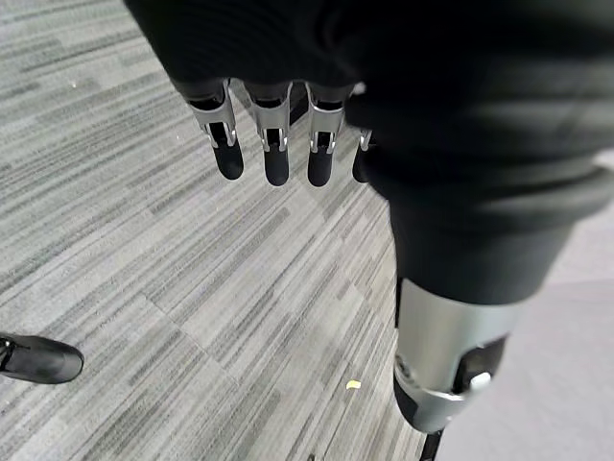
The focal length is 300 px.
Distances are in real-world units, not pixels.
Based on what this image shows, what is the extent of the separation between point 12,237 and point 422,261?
0.647 meters

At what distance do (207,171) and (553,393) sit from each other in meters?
1.134

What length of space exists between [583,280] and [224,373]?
1.254 m

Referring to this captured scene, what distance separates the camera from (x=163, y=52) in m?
0.074

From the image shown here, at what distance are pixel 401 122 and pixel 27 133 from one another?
70.3 centimetres

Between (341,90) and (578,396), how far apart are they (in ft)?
3.720

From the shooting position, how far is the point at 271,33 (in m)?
0.060

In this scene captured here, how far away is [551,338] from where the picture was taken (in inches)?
39.41

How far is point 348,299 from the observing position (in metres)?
0.907

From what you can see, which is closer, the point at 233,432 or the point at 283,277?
the point at 233,432

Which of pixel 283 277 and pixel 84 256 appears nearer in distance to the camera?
pixel 84 256

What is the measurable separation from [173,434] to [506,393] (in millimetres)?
957

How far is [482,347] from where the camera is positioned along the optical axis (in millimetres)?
68

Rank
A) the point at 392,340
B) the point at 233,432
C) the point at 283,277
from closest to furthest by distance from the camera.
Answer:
the point at 233,432
the point at 283,277
the point at 392,340

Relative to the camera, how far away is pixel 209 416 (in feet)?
1.968

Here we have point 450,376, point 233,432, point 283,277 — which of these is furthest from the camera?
point 283,277

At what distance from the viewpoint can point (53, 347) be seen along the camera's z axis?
1.533 feet

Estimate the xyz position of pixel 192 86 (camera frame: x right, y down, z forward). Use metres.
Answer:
(-0.037, -0.050, 0.092)

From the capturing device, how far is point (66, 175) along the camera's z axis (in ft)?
1.747

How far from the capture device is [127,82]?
62.5cm

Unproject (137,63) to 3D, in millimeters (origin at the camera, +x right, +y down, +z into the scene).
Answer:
(-380, -401, 646)

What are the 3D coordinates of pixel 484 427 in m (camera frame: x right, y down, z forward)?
(0.513, 0.537, 0.905)

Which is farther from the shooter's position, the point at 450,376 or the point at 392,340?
the point at 392,340
